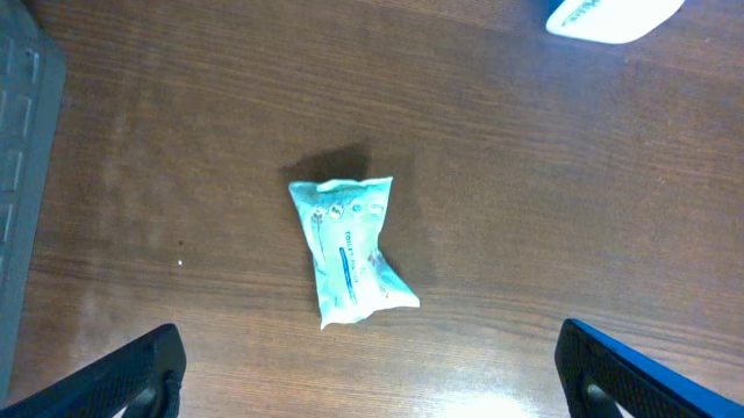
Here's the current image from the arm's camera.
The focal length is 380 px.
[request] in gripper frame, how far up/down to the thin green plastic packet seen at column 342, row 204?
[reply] The TCP, moving up or down in the gripper's own frame to center on the thin green plastic packet seen at column 342, row 204, needs to go 53 mm down.
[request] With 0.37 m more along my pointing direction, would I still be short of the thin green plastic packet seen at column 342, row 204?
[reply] No
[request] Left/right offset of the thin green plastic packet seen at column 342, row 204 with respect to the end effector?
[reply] Measured sideways from the fingers, the position of the thin green plastic packet seen at column 342, row 204 is 23 mm to the left.
